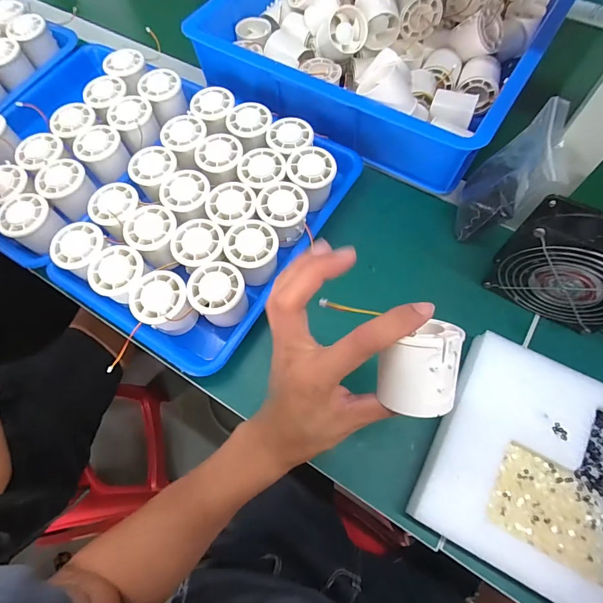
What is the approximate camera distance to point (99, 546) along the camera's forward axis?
32.4cm

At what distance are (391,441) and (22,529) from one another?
1.706 ft

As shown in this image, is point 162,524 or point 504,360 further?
point 504,360

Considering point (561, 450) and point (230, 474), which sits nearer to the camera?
point (230, 474)

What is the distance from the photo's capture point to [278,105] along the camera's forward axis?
507 mm

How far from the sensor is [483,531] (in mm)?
303

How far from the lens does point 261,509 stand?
50.1 centimetres

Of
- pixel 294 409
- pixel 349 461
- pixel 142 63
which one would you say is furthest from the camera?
pixel 142 63

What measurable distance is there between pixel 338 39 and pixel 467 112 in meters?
0.189

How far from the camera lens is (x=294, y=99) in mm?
479

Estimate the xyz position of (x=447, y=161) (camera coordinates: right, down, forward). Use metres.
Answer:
(0.167, -0.160, 0.422)

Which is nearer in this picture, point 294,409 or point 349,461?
point 294,409

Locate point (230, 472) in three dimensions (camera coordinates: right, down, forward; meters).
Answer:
(-0.056, 0.135, 0.291)

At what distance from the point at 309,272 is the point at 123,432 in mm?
1121

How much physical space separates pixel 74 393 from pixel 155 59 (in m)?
0.528

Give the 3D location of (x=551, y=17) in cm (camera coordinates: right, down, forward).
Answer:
(32.2, -36.6, 47.5)

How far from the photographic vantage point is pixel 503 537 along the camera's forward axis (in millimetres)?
303

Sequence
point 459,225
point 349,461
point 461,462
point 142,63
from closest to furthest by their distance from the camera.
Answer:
point 461,462
point 349,461
point 459,225
point 142,63

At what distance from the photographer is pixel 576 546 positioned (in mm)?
307

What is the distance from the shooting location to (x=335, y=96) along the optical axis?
0.426 m

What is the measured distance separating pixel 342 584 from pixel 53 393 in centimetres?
50.1

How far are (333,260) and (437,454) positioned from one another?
0.213m

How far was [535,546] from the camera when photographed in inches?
12.01
